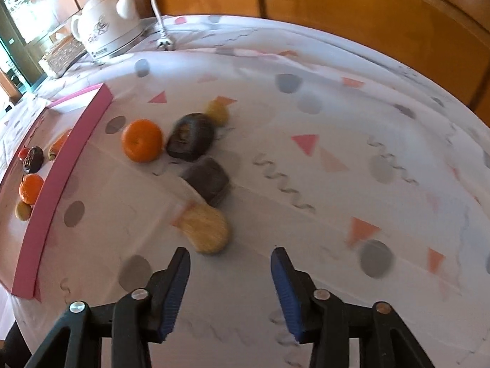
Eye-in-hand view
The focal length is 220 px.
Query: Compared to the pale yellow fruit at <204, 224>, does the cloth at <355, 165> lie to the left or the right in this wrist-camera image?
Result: right
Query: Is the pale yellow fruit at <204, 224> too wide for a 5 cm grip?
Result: no
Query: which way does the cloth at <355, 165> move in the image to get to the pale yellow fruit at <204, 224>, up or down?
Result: down
